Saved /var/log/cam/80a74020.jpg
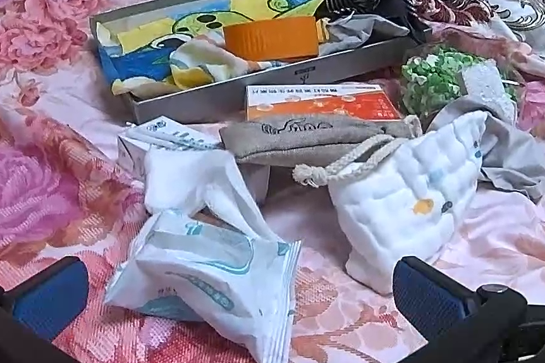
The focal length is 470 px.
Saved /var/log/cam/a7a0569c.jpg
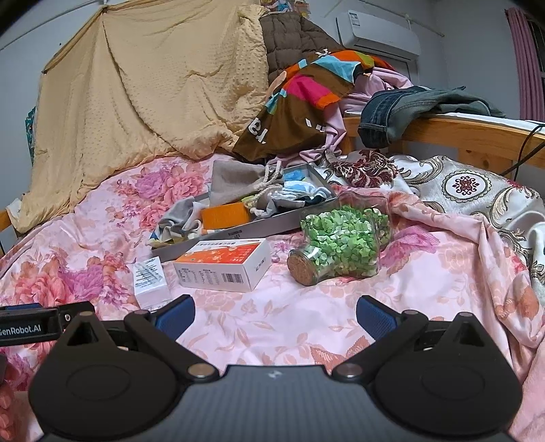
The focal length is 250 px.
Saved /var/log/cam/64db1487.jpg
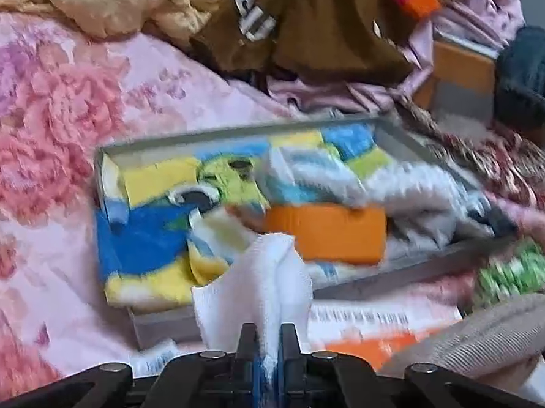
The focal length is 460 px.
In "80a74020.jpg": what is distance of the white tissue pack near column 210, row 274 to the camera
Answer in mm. Its depth is about 197 mm.
